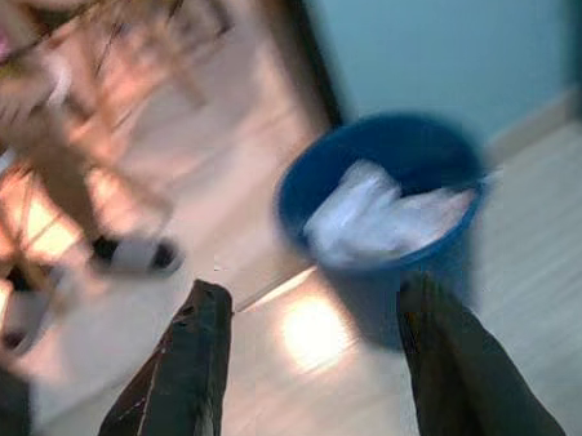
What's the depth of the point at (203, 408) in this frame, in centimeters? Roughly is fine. 7
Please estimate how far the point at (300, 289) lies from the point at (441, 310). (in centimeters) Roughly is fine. 96
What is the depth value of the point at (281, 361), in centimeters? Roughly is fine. 94
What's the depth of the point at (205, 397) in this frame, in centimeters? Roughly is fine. 7
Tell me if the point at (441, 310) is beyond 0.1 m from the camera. No.
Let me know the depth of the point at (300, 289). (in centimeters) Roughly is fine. 104
